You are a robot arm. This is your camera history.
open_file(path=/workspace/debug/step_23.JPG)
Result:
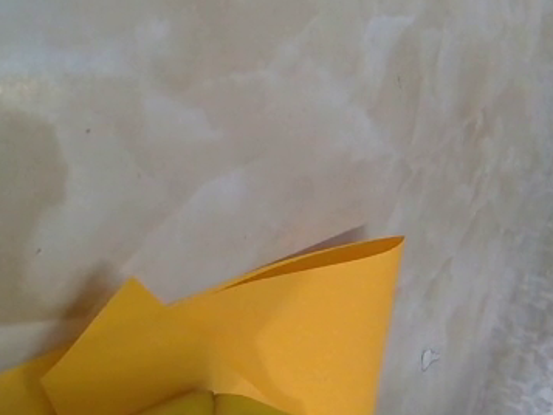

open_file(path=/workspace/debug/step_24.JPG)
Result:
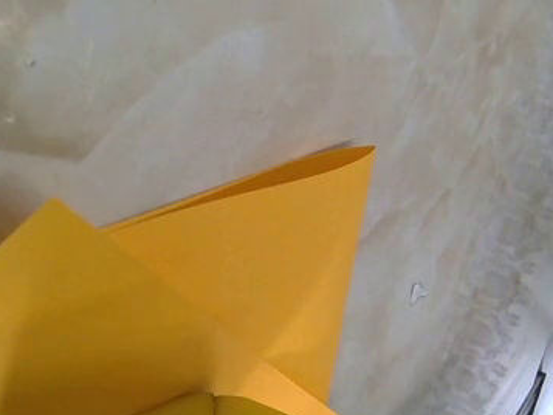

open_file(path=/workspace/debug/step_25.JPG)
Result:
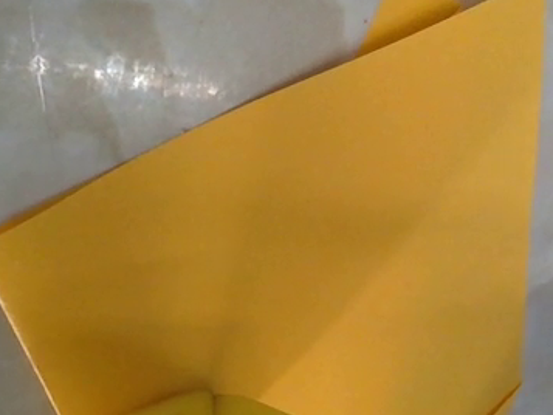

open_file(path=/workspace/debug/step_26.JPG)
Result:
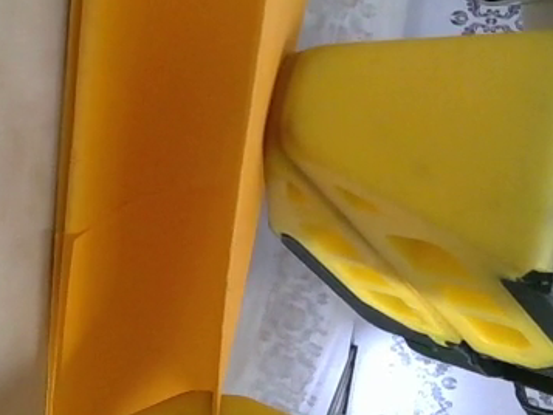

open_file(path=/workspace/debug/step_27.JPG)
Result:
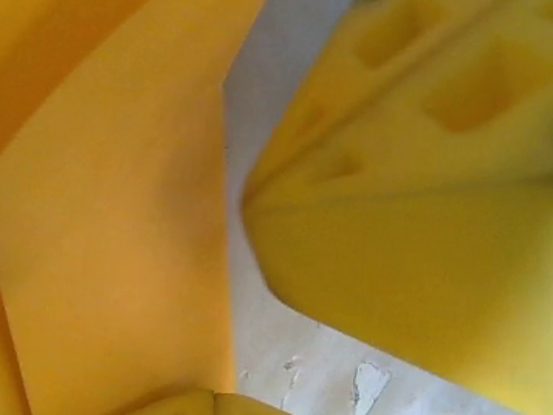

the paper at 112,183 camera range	7.5 cm
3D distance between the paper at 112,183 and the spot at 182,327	2.5 cm
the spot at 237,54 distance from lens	9.8 cm
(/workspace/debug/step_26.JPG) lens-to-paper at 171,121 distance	8.2 cm
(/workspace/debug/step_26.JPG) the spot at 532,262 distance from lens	7.8 cm
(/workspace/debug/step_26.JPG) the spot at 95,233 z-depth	8.0 cm
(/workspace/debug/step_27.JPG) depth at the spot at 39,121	6.6 cm
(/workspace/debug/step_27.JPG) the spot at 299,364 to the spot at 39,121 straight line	7.2 cm
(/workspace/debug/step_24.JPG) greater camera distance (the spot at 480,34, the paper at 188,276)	The spot at 480,34
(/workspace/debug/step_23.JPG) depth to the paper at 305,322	11.3 cm
